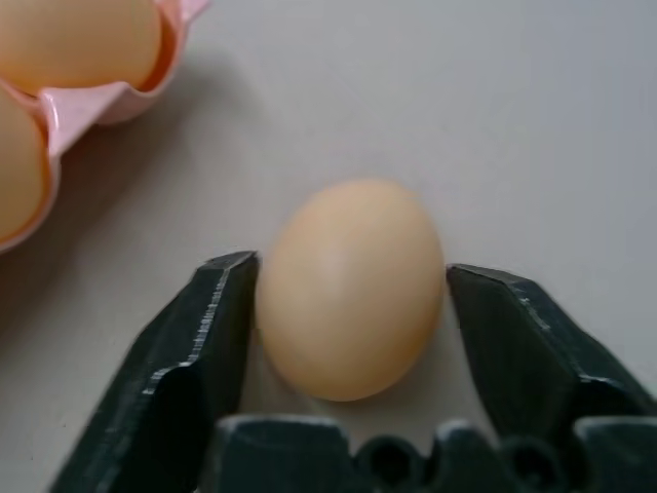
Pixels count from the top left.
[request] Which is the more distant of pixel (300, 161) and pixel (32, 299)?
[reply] Pixel (300, 161).
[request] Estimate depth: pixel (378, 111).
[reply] 0.134 m.
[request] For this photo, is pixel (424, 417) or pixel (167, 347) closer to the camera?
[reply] Pixel (167, 347).
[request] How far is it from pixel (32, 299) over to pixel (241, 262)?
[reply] 0.053 m.
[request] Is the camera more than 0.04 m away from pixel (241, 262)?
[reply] Yes.
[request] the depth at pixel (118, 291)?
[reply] 0.099 m.
